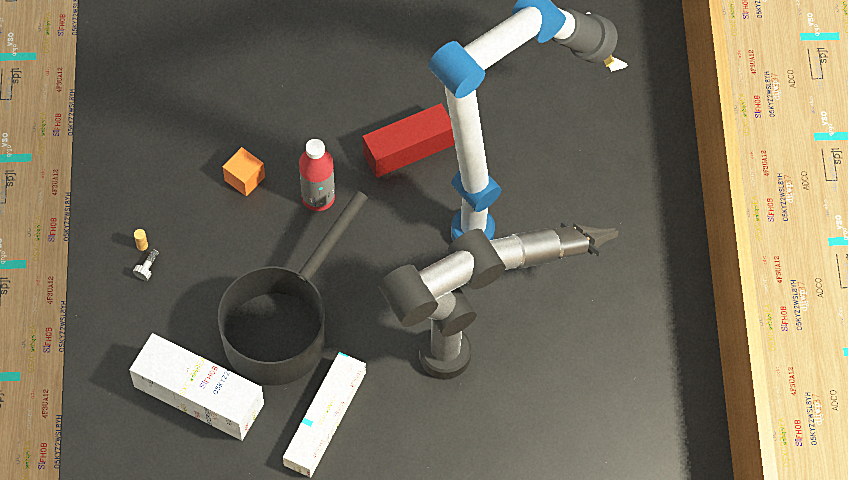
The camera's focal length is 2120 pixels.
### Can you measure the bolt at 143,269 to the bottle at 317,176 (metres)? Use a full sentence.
The bottle at 317,176 lies at a distance from the bolt at 143,269 of about 0.32 meters.

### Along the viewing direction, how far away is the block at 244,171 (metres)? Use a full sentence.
From the viewpoint of this photo, the block at 244,171 is 3.53 meters away.

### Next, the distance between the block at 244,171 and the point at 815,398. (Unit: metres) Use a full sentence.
The point at 815,398 lies at a distance from the block at 244,171 of about 1.46 meters.

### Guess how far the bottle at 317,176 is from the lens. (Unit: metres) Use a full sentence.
In this image, the depth of the bottle at 317,176 is roughly 3.45 meters.

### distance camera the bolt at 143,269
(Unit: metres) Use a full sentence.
Measured from the camera, the bolt at 143,269 is 3.47 meters away.

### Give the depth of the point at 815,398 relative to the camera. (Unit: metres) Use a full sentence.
Looking through the camera, the point at 815,398 is about 4.38 meters away.

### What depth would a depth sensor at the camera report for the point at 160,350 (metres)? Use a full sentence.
The point at 160,350 lies at roughly 3.36 meters from the camera.

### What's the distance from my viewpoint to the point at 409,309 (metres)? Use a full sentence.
The z-distance from the camera to the point at 409,309 is 3.11 meters.

